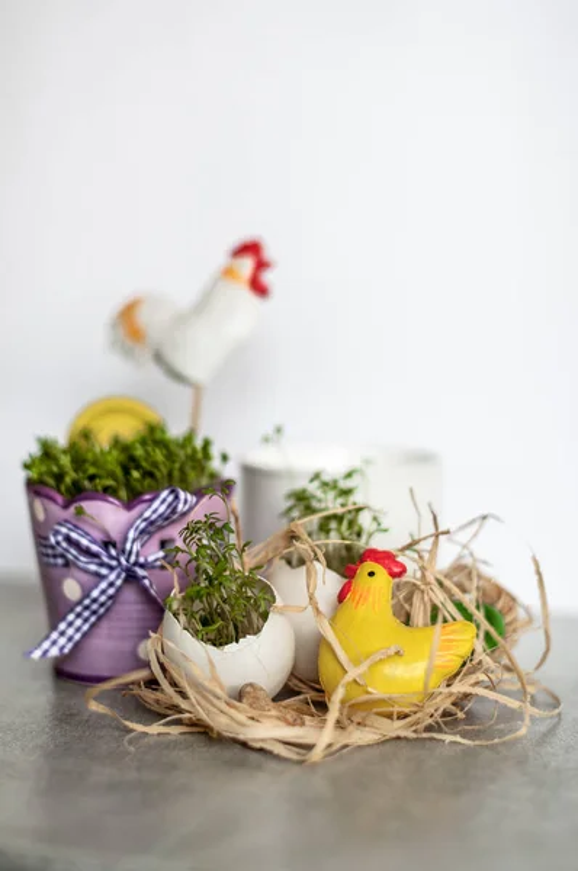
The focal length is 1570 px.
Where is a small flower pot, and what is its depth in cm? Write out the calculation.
Location: (76, 584)
Edges: (103, 494), (106, 678)
Size in the image = √((106 - 103)² + (678 - 494)²) = 184 px
Physical size ≈ 6.7 cm
Distance from the camera = focal length · physical size / size in the image = 1570 · 6.7 / 184 = 57.2 cm
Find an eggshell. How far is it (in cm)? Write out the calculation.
Location: (238, 655)
Edges: (163, 648), (294, 658)
Size in the image = √((294 - 163)² + (658 - 648)²) = 131 px
Physical size ≈ 4.3 cm
Distance from the camera = focal length · physical size / size in the image = 1570 · 4.3 / 131 = 51.5 cm
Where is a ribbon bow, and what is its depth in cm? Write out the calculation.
Location: (106, 566)
Edges: (28, 655), (177, 488)
Size in the image = √((177 - 28)² + (655 - 488)²) = 224 px
Physical size ≈ 8.0 cm
Distance from the camera = focal length · physical size / size in the image = 1570 · 8.0 / 224 = 56.1 cm
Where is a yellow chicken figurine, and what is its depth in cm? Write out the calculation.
Location: (385, 632)
Edges: (346, 572), (423, 700)
Size in the image = √((423 - 346)² + (700 - 572)²) = 149 px
Physical size ≈ 4.9 cm
Distance from the camera = focal length · physical size / size in the image = 1570 · 4.9 / 149 = 51.6 cm
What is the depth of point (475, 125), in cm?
83.1
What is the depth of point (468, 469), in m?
0.861
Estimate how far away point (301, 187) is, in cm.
84.8
